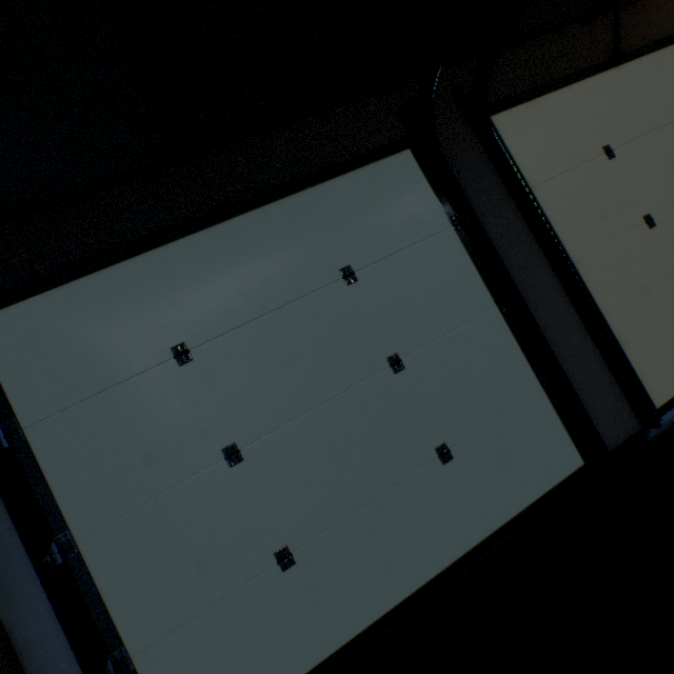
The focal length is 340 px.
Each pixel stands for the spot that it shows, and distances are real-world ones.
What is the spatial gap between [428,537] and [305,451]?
0.73m

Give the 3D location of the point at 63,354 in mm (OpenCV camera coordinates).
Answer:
(-1198, 76, 1478)

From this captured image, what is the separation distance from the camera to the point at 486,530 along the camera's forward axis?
170 centimetres

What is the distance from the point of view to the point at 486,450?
1758mm

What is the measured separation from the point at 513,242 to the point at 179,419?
2047 mm

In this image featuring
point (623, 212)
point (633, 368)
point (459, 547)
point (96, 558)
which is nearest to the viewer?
point (96, 558)

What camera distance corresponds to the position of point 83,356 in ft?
4.89

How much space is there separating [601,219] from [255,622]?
9.49ft

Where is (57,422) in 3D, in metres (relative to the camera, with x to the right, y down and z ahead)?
(-1.19, 0.37, 1.44)

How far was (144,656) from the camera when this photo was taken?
1372 millimetres

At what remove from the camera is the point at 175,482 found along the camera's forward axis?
1.48 meters

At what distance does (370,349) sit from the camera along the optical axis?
1.73 metres

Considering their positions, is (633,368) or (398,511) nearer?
(398,511)

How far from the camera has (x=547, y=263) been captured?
2021 millimetres

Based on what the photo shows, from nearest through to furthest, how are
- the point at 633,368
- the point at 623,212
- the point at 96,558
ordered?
the point at 96,558 < the point at 633,368 < the point at 623,212

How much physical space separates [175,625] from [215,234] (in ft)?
5.69

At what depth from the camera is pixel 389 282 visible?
1.80m

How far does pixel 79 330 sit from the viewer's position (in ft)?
4.93

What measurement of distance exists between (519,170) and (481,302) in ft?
2.95

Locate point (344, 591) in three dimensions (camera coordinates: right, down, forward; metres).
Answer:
(0.04, 1.16, 1.54)

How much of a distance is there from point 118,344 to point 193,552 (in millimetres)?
969

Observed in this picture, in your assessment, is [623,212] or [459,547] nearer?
[459,547]

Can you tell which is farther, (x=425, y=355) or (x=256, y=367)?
(x=425, y=355)
